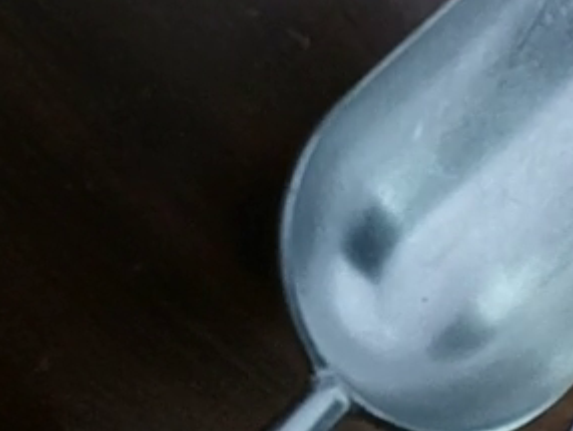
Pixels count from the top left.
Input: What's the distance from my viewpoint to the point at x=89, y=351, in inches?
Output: 4.0 inches.
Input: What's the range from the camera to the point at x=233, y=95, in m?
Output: 0.116 meters.
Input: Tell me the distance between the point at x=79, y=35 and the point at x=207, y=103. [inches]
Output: 1.0 inches.
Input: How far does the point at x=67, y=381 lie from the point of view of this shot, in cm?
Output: 10.0 centimeters.
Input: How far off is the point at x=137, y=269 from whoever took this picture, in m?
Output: 0.107 meters.
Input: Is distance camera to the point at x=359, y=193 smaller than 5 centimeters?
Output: No.
